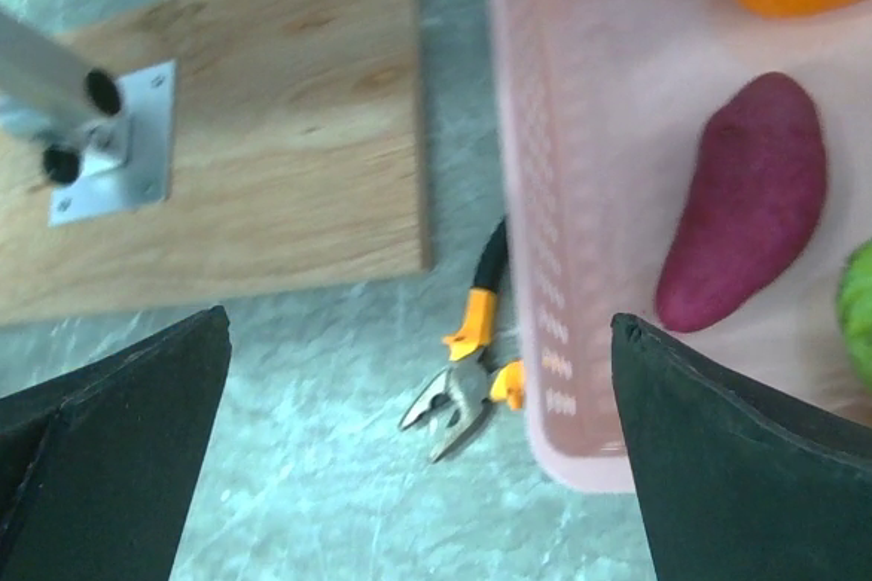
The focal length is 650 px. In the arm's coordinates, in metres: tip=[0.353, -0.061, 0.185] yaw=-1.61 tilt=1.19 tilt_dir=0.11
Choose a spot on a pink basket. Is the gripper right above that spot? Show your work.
Pink basket: pixel (631, 46)
Going straight down, the gripper lands at: (561, 381)
Gap right in the image ≈ 0.047 m
Gap up in the image ≈ 0.164 m
Image right, in the arm's axes = (cos(yaw), sin(yaw)) = (cos(-1.61), sin(-1.61)) = (-0.039, -0.999)
Image up, in the arm's axes = (-sin(yaw), cos(yaw)) = (0.999, -0.039)
Move = gap right · image right + gap up · image up = 0.047 · (-0.039, -0.999) + 0.164 · (0.999, -0.039) = (0.162, -0.053) m
Goal = tip + move = (0.353, -0.061) + (0.162, -0.053) = (0.515, -0.114) m
Distance to move = √(0.162² + (-0.053)²) = 0.170 m
Lined up (within 0.02 m)? 0.170 ≥ 0.02, so no
